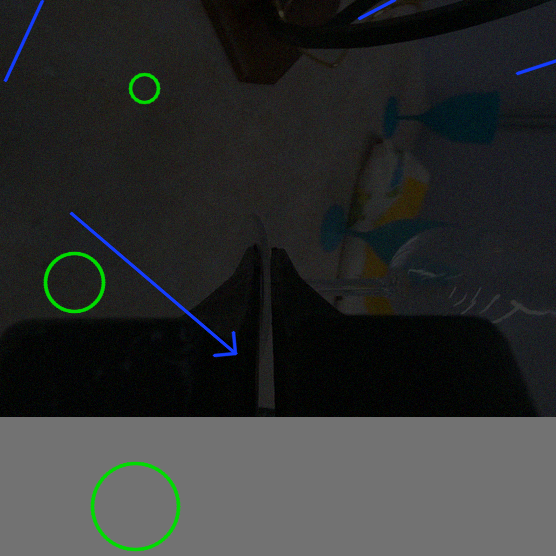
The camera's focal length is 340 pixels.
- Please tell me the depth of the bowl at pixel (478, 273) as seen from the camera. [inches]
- About 6.8 in from the camera.
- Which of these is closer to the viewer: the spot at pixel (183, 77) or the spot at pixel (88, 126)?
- The spot at pixel (88, 126).
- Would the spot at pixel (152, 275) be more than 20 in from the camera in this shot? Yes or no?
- No.
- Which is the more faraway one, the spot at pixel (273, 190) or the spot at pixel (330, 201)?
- The spot at pixel (330, 201), it's more distant.
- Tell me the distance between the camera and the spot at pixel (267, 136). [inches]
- 14.1 in from the camera.
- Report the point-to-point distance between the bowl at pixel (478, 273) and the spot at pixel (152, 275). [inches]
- They're about 9.1 in apart.
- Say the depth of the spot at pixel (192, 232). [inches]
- 11.8 in.
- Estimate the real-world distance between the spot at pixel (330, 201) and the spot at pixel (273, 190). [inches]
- Roughly 5.5 in.
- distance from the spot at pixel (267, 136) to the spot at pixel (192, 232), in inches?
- My estimate is 5.1 in.
